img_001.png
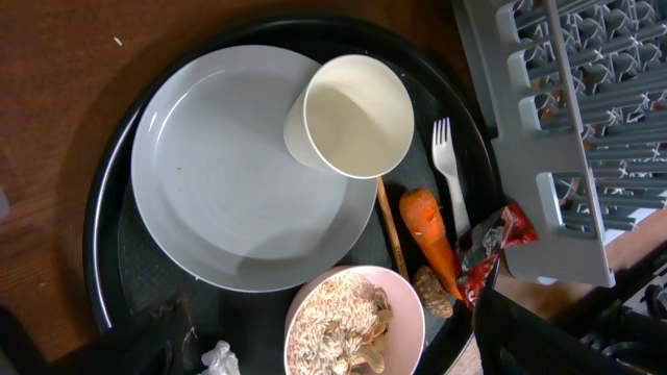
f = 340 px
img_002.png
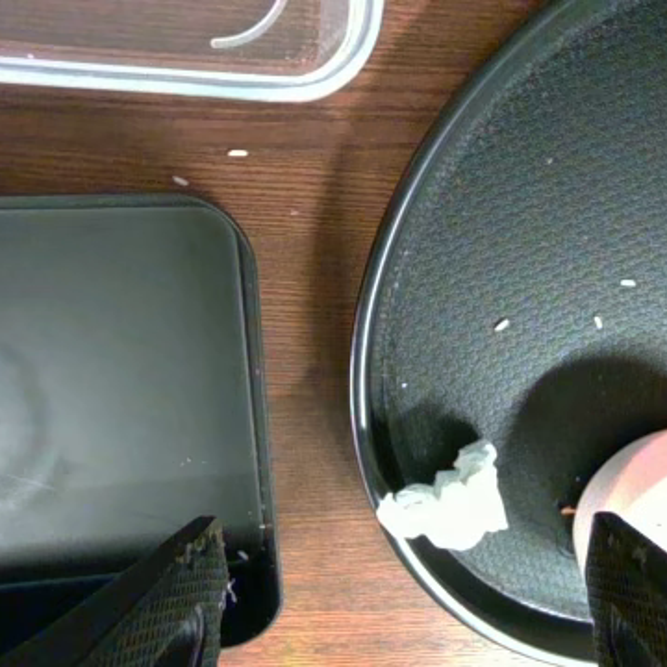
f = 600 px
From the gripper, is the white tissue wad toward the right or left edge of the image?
right
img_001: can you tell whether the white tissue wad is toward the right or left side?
left
